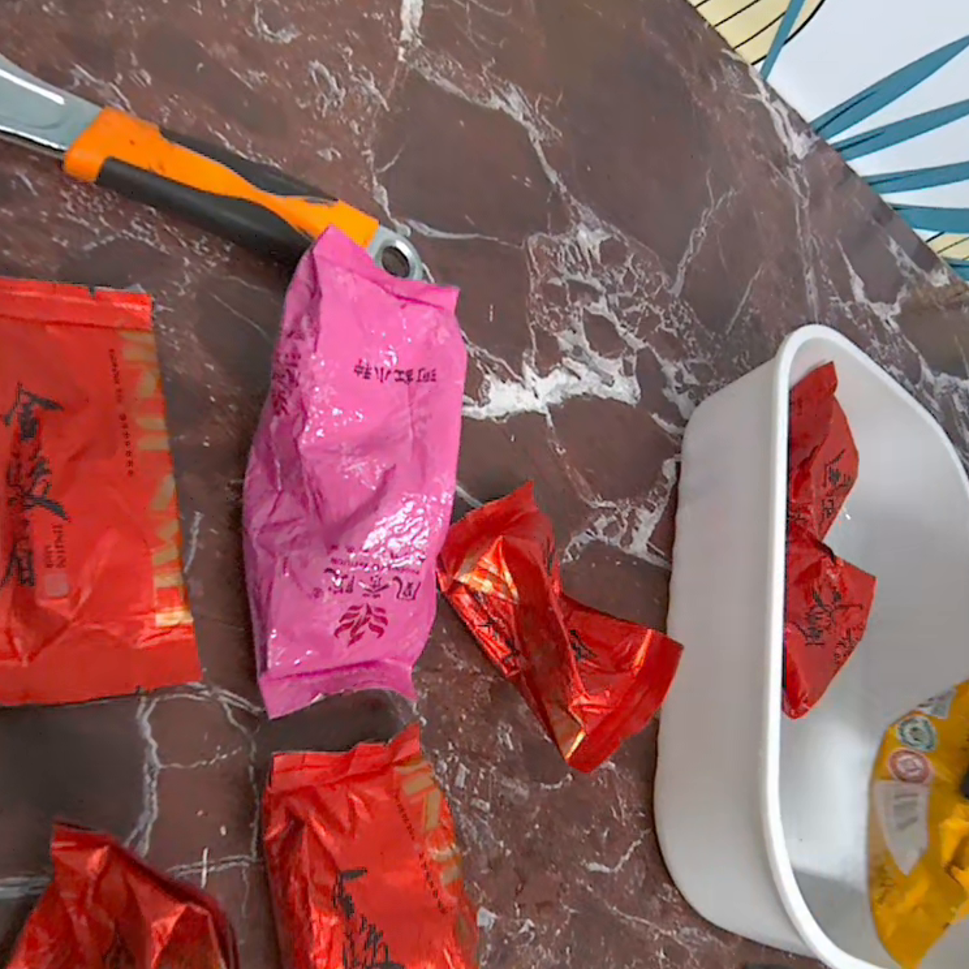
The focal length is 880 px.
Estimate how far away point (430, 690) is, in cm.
29.6
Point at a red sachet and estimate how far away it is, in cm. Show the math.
Position in the image: (86, 627)
Edges: (53, 284), (91, 699)
Size in the image = √((91 − 53)² + (699 − 284)²) = 417 px
Real size ≈ 10.6 cm
Distance = focal length × real size ÷ size in the image = 880 × 10.6 ÷ 417 = 22.4 cm
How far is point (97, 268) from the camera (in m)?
0.262
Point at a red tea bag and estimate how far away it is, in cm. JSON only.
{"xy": [589, 664], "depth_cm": 29.9}
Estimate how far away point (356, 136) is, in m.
0.336
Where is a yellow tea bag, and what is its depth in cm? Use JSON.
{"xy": [946, 855], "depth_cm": 31.8}
